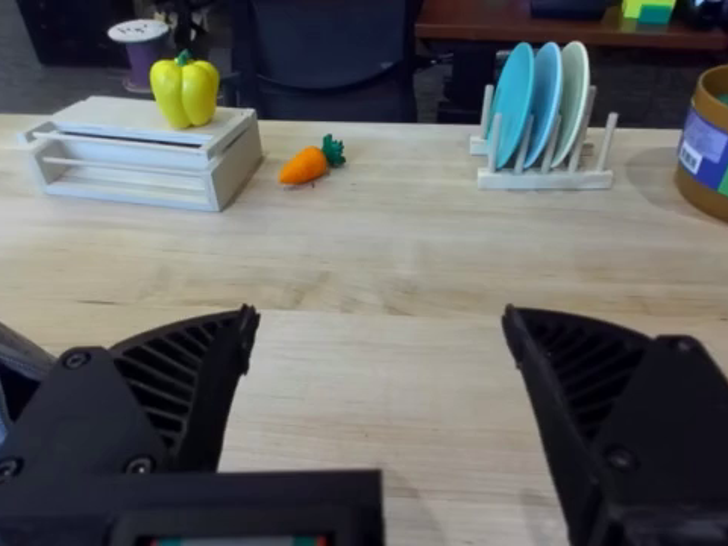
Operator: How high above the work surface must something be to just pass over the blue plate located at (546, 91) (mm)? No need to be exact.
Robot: 122 mm
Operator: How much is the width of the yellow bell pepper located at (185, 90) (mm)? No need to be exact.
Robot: 59 mm
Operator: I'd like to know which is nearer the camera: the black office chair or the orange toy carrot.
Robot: the orange toy carrot
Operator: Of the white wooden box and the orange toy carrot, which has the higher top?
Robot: the white wooden box
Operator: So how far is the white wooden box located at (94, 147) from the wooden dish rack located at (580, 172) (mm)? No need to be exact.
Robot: 460 mm
